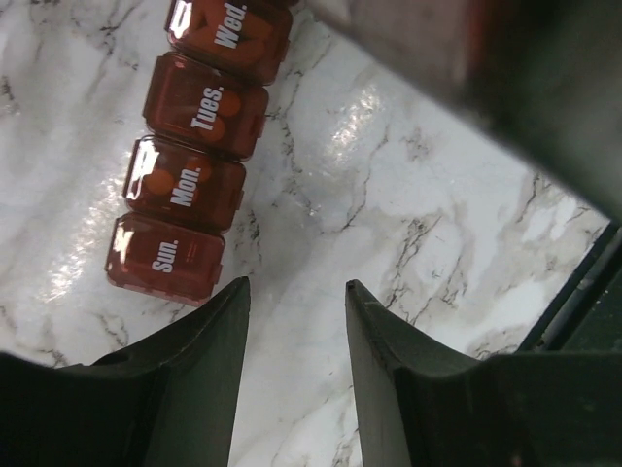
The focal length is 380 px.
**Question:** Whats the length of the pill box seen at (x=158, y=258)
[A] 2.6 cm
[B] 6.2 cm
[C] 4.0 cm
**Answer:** C

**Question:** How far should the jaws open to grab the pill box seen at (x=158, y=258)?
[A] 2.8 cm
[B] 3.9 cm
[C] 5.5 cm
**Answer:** A

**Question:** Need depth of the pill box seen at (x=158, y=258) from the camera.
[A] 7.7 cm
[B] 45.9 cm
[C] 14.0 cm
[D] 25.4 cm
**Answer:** C

